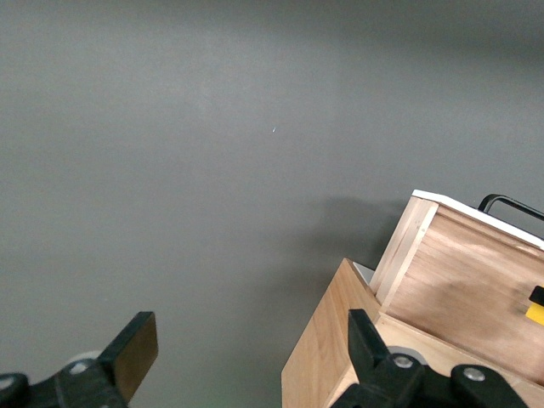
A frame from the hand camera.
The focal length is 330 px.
Input: Say whether the black bar handle is less than 90 centimetres from the pincer tips.
A: Yes
B: No
Output: A
